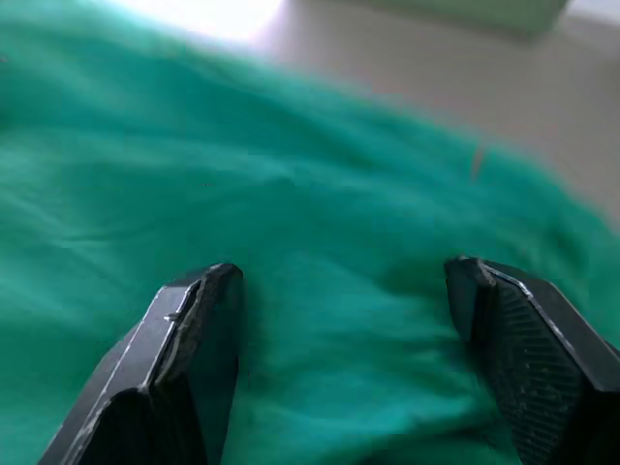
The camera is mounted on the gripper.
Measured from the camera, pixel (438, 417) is 0.081 m away.
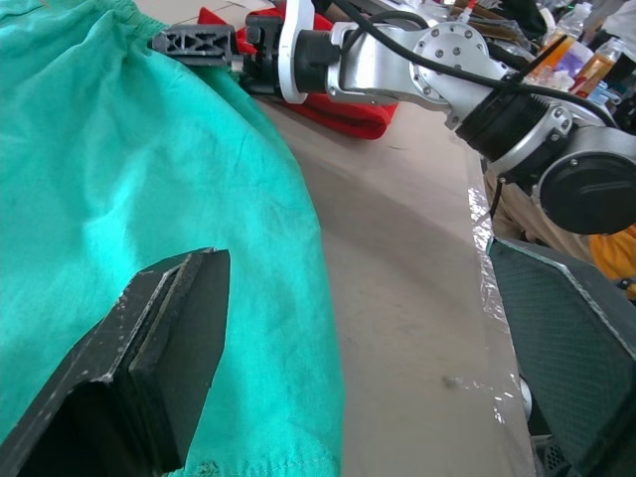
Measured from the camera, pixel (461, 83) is 0.251 m away.
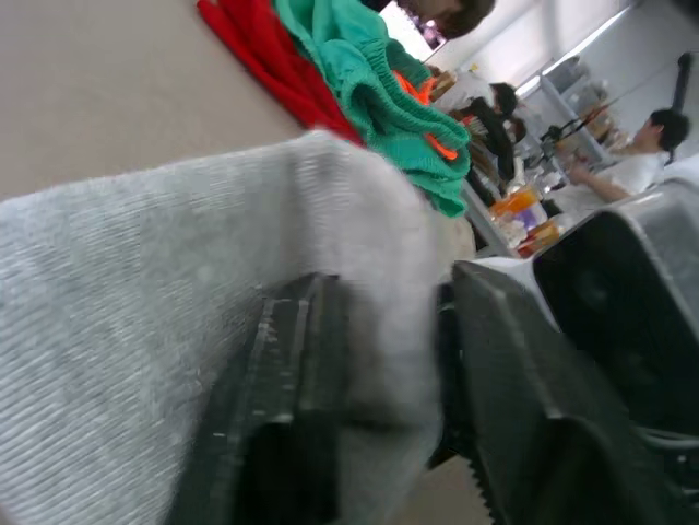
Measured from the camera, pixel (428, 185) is 0.373 m away.
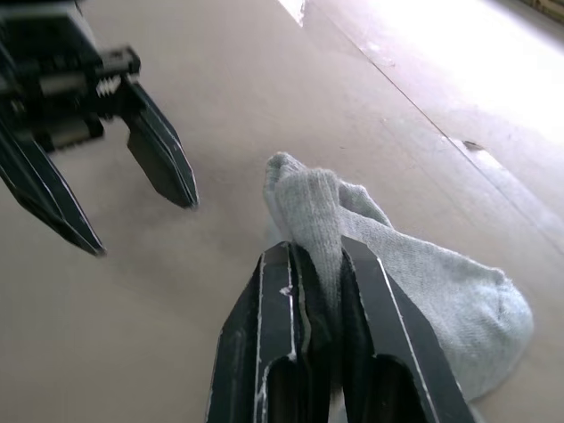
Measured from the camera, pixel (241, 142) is 0.251 m away.
